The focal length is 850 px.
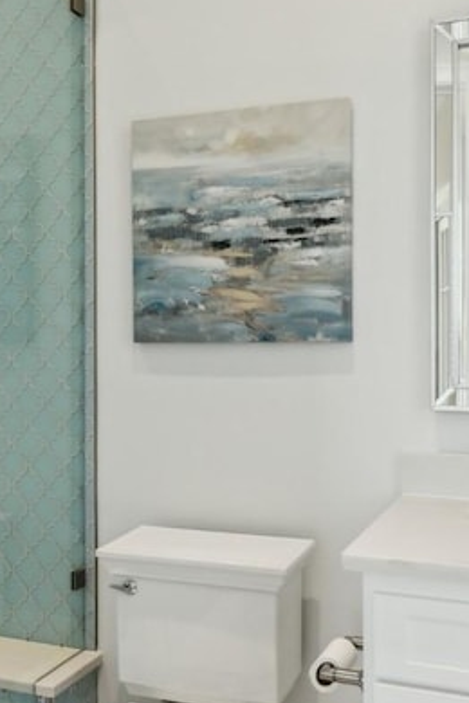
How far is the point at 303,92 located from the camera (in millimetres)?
1978

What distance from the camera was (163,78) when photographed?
213 centimetres

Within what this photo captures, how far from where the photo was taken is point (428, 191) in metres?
1.88

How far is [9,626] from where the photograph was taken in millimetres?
2192

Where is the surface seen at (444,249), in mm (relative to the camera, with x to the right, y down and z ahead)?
(463, -226, 1854)

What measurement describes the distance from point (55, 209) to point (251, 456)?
81 centimetres

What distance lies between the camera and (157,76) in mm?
2132

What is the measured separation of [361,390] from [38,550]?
0.93 m

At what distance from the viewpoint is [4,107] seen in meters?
2.14

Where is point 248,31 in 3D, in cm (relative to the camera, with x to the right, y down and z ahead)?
(3, -77, 203)

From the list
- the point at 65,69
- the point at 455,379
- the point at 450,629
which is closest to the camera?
the point at 450,629

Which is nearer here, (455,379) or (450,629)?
(450,629)

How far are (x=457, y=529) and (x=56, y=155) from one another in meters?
1.35

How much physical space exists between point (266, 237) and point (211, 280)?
0.56ft

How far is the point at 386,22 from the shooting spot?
190 centimetres

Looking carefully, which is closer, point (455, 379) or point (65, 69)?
point (455, 379)

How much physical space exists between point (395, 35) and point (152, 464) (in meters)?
1.18

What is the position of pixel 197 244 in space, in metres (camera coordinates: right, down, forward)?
(-0.09, -0.26, 2.08)

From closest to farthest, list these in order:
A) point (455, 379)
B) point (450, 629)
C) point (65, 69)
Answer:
1. point (450, 629)
2. point (455, 379)
3. point (65, 69)

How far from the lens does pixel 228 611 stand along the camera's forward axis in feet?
6.03

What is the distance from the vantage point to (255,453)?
6.77ft

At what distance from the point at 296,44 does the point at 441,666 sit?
4.55 feet
